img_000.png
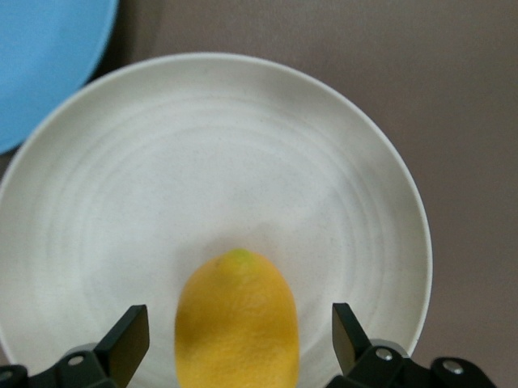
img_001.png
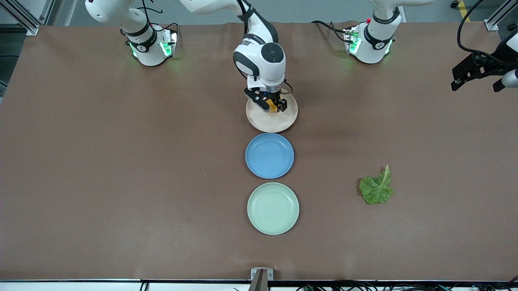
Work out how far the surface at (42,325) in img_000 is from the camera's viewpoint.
~161 mm.

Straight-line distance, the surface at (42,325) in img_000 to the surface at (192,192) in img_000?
~103 mm.

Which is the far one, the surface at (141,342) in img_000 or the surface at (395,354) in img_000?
The surface at (141,342) in img_000.

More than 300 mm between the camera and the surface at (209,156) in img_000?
No.

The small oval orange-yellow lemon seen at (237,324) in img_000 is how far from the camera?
~128 mm.

